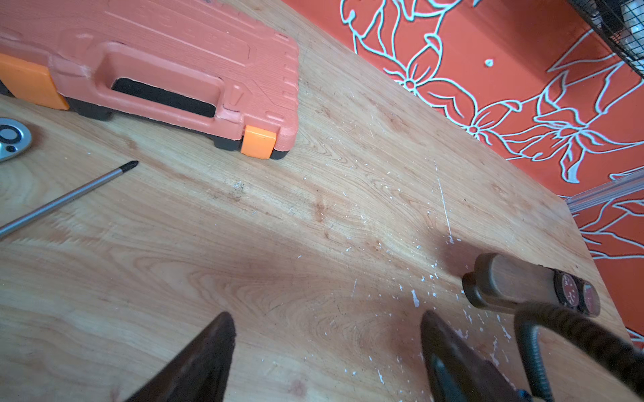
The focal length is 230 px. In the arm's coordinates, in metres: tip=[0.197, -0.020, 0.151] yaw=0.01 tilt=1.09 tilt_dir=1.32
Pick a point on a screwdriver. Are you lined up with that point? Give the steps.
Screwdriver: at (69, 195)
Going straight down, the gripper lands at: (258, 333)
Offset right in the image ≈ -0.166 m
Offset up in the image ≈ 0.089 m
Image right, in the arm's axes = (cos(yaw), sin(yaw)) = (cos(0.01), sin(0.01)) = (1.000, 0.010)
Image up, in the arm's axes = (-sin(yaw), cos(yaw)) = (-0.010, 1.000)
Move = offset right * image right + offset up * image up = -0.166 * (1.000, 0.010) + 0.089 * (-0.010, 1.000) = (-0.167, 0.087) m
New position = tip + move = (0.197, -0.020) + (-0.167, 0.087) = (0.030, 0.067) m
Distance to move = sqrt((-0.167)^2 + 0.087^2) = 0.188 m
Lined up (within 0.02 m)? 0.188 >= 0.02, so no
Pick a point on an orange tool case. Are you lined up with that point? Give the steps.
Orange tool case: at (156, 62)
Going straight down, the gripper lands at: (258, 333)
Offset right in the image ≈ -0.137 m
Offset up in the image ≈ 0.201 m
Image right, in the arm's axes = (cos(yaw), sin(yaw)) = (cos(0.01), sin(0.01)) = (1.000, 0.010)
Image up, in the arm's axes = (-sin(yaw), cos(yaw)) = (-0.010, 1.000)
Move = offset right * image right + offset up * image up = -0.137 * (1.000, 0.010) + 0.201 * (-0.010, 1.000) = (-0.139, 0.200) m
New position = tip + move = (0.197, -0.020) + (-0.139, 0.200) = (0.058, 0.180) m
Distance to move = sqrt((-0.139)^2 + 0.200^2) = 0.244 m
Lined up (within 0.02 m)? 0.244 >= 0.02, so no
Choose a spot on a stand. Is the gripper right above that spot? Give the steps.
Stand: at (515, 282)
Going straight down, the gripper lands at: (258, 333)
Offset right in the image ≈ 0.280 m
Offset up in the image ≈ 0.051 m
Image right, in the arm's axes = (cos(yaw), sin(yaw)) = (cos(0.01), sin(0.01)) = (1.000, 0.010)
Image up, in the arm's axes = (-sin(yaw), cos(yaw)) = (-0.010, 1.000)
Move = offset right * image right + offset up * image up = 0.280 * (1.000, 0.010) + 0.051 * (-0.010, 1.000) = (0.279, 0.054) m
New position = tip + move = (0.197, -0.020) + (0.279, 0.054) = (0.476, 0.034) m
Distance to move = sqrt(0.279^2 + 0.054^2) = 0.284 m
Lined up (within 0.02 m)? 0.284 >= 0.02, so no
